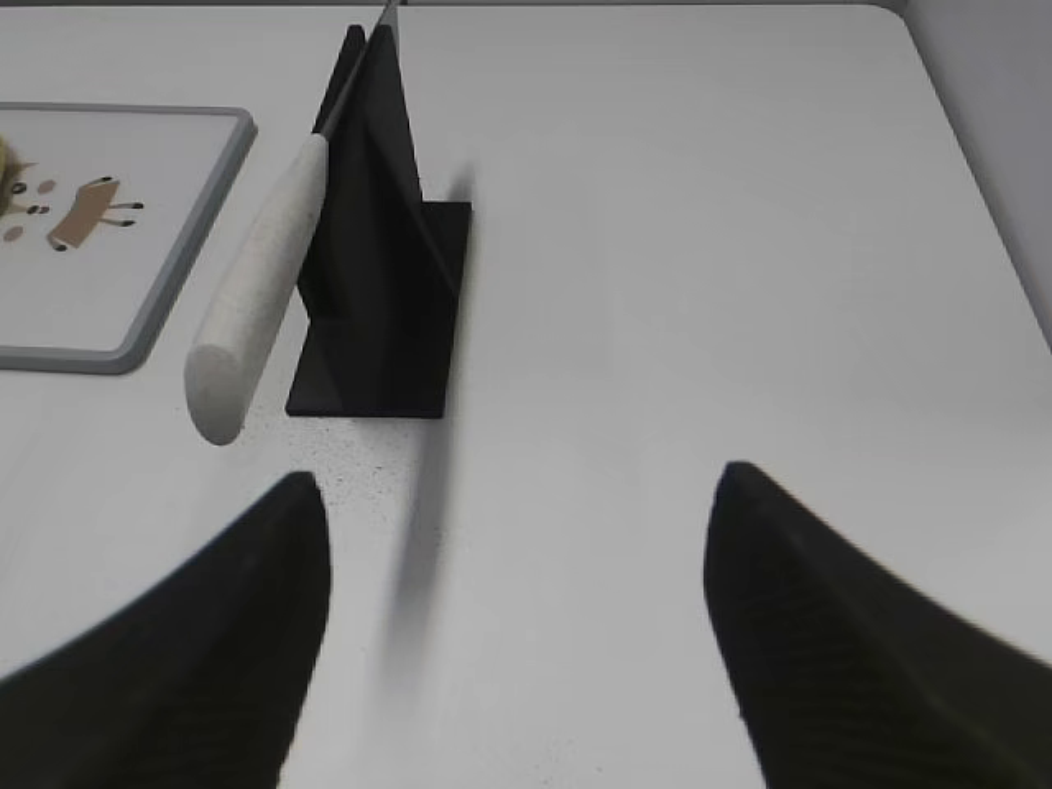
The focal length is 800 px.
Tell me which of the stand and the handle sits nearer to the lens. Reply in plain English. Answer: The nearer one is the handle.
Grasp planning: width of the handle? Round it. Reply in plain English. Answer: That'd be about 2 cm.
